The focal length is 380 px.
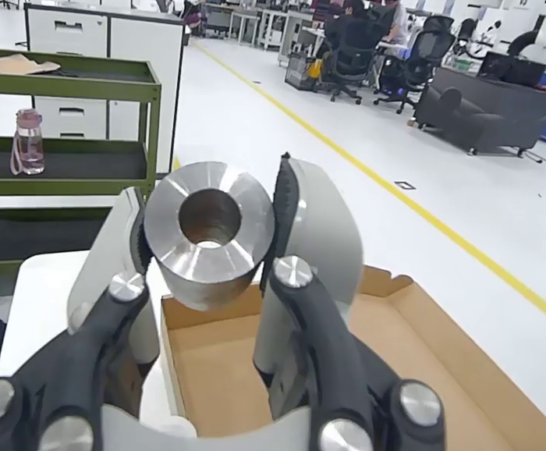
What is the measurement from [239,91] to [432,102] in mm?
1878

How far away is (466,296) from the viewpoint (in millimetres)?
1690

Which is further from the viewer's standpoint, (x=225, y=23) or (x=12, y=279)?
(x=225, y=23)

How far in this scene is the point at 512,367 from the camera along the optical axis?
1414 mm

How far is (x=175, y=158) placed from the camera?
2.300m

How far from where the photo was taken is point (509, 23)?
312.7 centimetres

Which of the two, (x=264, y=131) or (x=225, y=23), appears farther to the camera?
(x=225, y=23)

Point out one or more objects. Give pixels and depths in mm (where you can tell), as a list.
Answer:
- cylinder (208, 238)
- green cart (48, 160): 1212 mm

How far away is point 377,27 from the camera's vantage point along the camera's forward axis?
13.397ft

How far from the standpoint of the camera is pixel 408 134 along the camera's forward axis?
3526 millimetres

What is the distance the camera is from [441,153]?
321.9 centimetres

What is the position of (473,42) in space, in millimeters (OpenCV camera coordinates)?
(1873, -1700, 3485)

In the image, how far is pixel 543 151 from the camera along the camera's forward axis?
3769mm

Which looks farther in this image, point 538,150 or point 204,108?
point 538,150

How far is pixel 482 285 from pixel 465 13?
317.0 cm

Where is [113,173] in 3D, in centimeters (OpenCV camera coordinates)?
(-55.1, -17.6, 121.6)

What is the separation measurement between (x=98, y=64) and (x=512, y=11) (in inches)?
137.27

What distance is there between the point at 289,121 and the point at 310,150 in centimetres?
61.5
